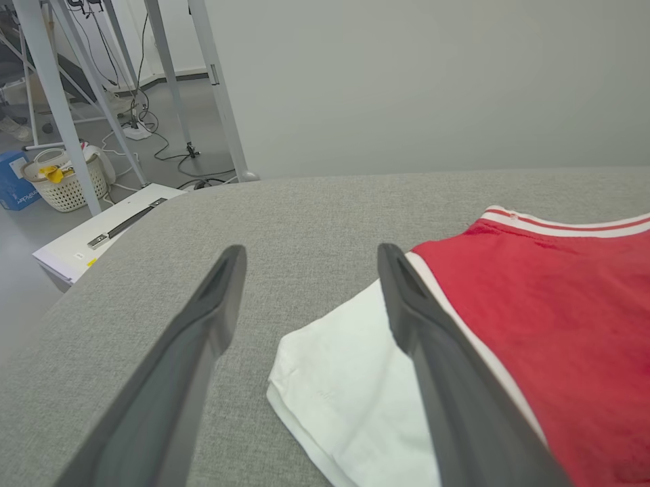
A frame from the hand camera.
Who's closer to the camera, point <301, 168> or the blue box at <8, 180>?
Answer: Point <301, 168>.
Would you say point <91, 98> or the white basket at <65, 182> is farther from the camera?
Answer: Point <91, 98>.
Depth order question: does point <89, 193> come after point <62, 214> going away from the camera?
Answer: No.
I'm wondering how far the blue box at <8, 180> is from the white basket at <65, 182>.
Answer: Roughly 27.7 centimeters.
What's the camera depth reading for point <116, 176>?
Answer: Roughly 118.7 centimeters.
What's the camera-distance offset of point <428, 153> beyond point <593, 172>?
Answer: Roughly 23.4 centimeters.
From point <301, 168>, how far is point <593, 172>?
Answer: Roughly 42.6 centimeters.
